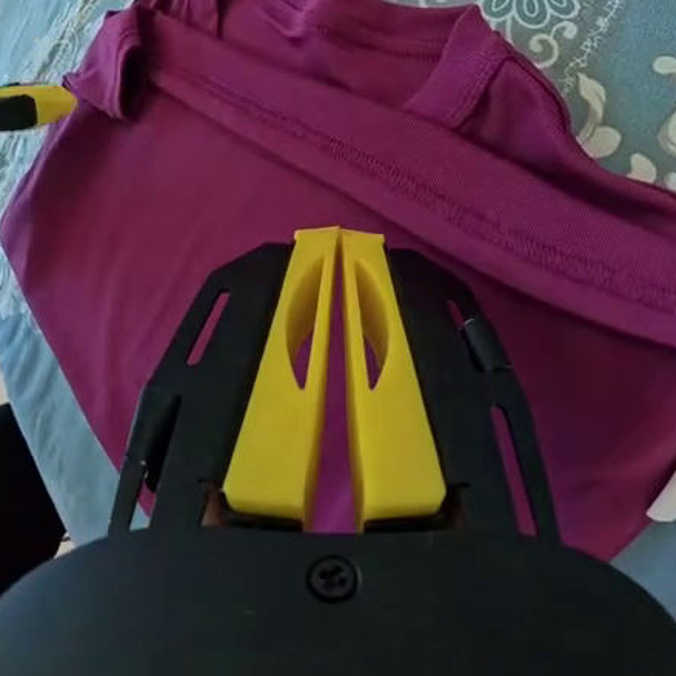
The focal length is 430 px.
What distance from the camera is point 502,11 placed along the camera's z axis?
0.19m

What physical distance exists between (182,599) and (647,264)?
19.1 centimetres

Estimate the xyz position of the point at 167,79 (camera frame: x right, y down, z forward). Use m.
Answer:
(-0.144, -0.207, 0.296)

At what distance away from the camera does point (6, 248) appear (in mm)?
405

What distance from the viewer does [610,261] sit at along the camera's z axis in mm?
160

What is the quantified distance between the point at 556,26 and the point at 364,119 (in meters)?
0.12

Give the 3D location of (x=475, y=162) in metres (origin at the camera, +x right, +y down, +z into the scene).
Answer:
(0.067, -0.082, 0.190)

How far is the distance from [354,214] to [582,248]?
119mm

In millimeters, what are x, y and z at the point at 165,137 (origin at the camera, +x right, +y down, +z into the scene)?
(-139, -153, 299)

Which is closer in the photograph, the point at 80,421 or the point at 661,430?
the point at 661,430

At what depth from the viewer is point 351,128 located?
0.725ft

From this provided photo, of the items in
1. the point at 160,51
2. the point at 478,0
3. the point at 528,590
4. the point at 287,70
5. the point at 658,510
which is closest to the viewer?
the point at 528,590

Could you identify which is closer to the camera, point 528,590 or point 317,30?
point 528,590

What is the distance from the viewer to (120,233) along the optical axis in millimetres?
323

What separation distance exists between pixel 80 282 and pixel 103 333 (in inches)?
2.37

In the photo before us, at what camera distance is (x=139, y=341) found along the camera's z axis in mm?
312

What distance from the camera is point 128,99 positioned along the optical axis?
31.9 cm

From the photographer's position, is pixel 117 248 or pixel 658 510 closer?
pixel 658 510

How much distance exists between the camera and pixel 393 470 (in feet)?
0.23

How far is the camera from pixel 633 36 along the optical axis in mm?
156

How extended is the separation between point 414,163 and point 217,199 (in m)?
0.14

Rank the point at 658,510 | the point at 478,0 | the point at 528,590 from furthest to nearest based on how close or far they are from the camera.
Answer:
the point at 478,0, the point at 658,510, the point at 528,590

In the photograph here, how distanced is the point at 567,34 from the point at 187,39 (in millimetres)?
287
